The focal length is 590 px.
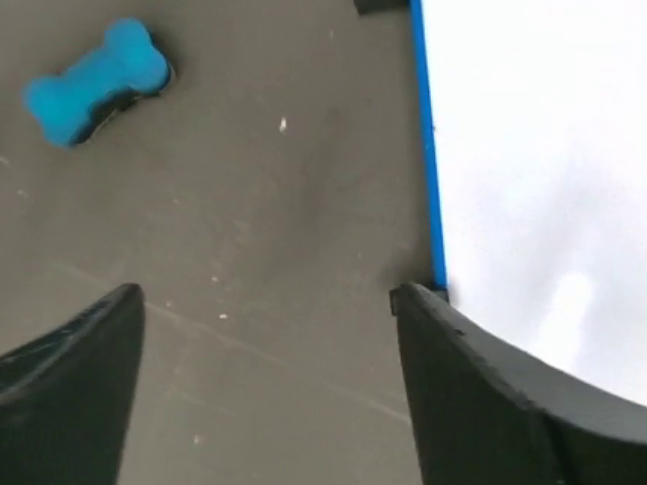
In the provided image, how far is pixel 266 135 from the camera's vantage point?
31.5 centimetres

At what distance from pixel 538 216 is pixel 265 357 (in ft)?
0.537

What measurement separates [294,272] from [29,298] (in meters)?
0.153

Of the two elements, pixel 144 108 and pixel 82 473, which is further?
pixel 144 108

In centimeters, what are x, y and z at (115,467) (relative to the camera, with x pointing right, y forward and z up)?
(-4.3, 12.2, -4.7)

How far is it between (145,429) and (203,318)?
0.074m

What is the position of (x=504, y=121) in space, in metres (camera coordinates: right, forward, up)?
(0.093, 0.310, 0.063)

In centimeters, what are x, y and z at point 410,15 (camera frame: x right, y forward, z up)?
(4.5, 30.5, 11.8)

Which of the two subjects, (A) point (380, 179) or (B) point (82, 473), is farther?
(A) point (380, 179)

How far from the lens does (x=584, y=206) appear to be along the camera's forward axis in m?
0.312

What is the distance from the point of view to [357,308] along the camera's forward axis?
324 millimetres

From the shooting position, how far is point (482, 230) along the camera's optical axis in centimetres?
31.6

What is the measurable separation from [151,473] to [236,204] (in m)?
0.163

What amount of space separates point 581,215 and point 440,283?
3.14 inches

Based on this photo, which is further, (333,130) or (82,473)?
(333,130)

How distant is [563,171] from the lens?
31.1 centimetres

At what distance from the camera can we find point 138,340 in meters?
0.141

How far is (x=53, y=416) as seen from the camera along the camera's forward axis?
0.088m

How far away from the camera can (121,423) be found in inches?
4.99

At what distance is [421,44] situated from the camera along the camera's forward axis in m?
0.307

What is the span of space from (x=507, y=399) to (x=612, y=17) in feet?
0.931
